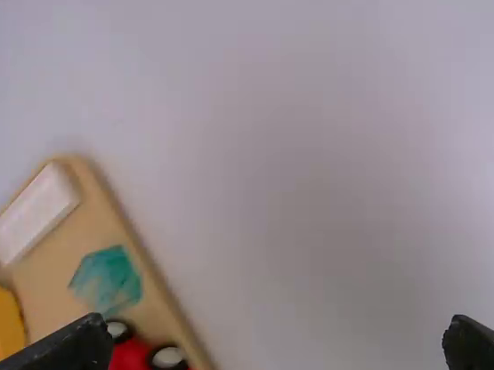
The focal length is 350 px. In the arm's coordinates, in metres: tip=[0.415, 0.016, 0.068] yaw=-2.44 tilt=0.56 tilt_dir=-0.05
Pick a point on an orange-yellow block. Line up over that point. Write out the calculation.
Orange-yellow block: pixel (1, 325)
Spot straight below the gripper: (350, 261)
Offset right in the image ≈ -0.270 m
Offset up in the image ≈ -0.072 m
Image right, in the arm's axes = (cos(yaw), sin(yaw)) = (cos(-2.44), sin(-2.44)) = (-0.764, -0.645)
Image up, in the arm's axes = (-sin(yaw), cos(yaw)) = (0.645, -0.764)
Move = offset right × image right + offset up × image up = -0.270 × (-0.764, -0.645) + (-0.072) × (0.645, -0.764) = (0.160, 0.229) m
Target = tip + move = (0.415, 0.016) + (0.160, 0.229) = (0.575, 0.245) m
Length of the move = √(0.160² + 0.229²) = 0.279 m
Already lined up (within 0.02 m)? 0.279 ≥ 0.02, so no
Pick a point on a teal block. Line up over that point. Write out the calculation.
Teal block: pixel (108, 277)
Spot straight below the gripper: (350, 261)
Offset right in the image ≈ -0.140 m
Offset up in the image ≈ -0.017 m
Image right, in the arm's axes = (cos(yaw), sin(yaw)) = (cos(-2.44), sin(-2.44)) = (-0.764, -0.645)
Image up, in the arm's axes = (-sin(yaw), cos(yaw)) = (0.645, -0.764)
Move = offset right × image right + offset up × image up = -0.140 × (-0.764, -0.645) + (-0.017) × (0.645, -0.764) = (0.096, 0.103) m
Target = tip + move = (0.415, 0.016) + (0.096, 0.103) = (0.511, 0.119) m
Length of the move = √(0.096² + 0.103²) = 0.141 m
Already lined up (within 0.02 m)? 0.141 ≥ 0.02, so no
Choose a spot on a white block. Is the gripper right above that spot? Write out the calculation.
White block: pixel (35, 213)
Spot straight below the gripper: (350, 261)
Offset right in the image ≈ -0.215 m
Offset up in the image ≈ 0.020 m
Image right, in the arm's axes = (cos(yaw), sin(yaw)) = (cos(-2.44), sin(-2.44)) = (-0.764, -0.645)
Image up, in the arm's axes = (-sin(yaw), cos(yaw)) = (0.645, -0.764)
Move = offset right × image right + offset up × image up = -0.215 × (-0.764, -0.645) + 0.020 × (0.645, -0.764) = (0.177, 0.123) m
Target = tip + move = (0.415, 0.016) + (0.177, 0.123) = (0.592, 0.139) m
Length of the move = √(0.177² + 0.123²) = 0.216 m
Lined up (within 0.02 m)? 0.216 ≥ 0.02, so no
